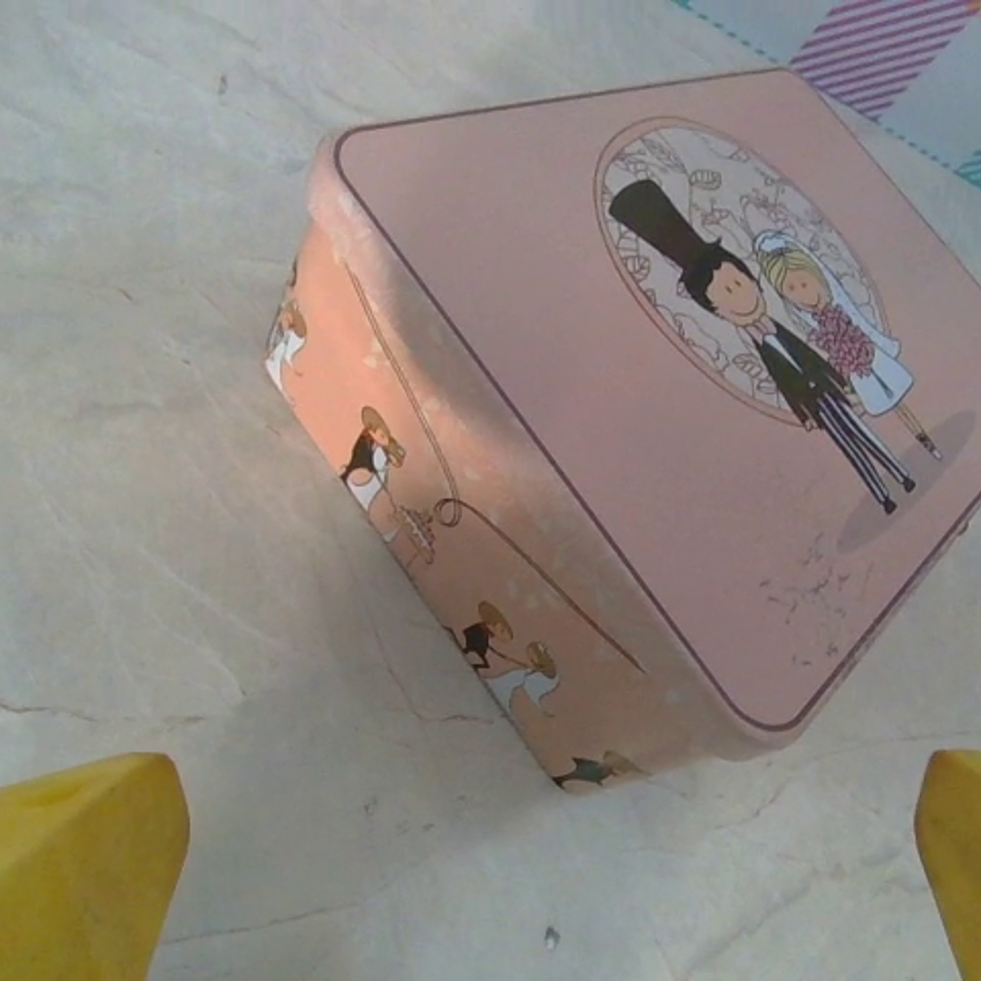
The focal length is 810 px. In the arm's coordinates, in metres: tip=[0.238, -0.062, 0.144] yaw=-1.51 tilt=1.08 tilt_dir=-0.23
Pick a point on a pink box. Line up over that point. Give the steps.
Pink box: pixel (720, 391)
Going straight down, the gripper lands at: (290, 895)
Gap right in the picture ≈ 0.074 m
Gap up in the picture ≈ 0.117 m
Picture right, in the arm's axes = (cos(yaw), sin(yaw)) = (cos(-1.51), sin(-1.51)) = (0.061, -0.998)
Picture up, in the arm's axes = (-sin(yaw), cos(yaw)) = (0.998, 0.061)
Move = gap right × picture right + gap up × picture up = 0.074 × (0.061, -0.998) + 0.117 × (0.998, 0.061) = (0.121, -0.067) m
Goal = tip + move = (0.238, -0.062) + (0.121, -0.067) = (0.359, -0.129) m
Length of the move = √(0.121² + (-0.067)²) = 0.138 m
Lined up already (within 0.02 m)? 0.138 ≥ 0.02, so no
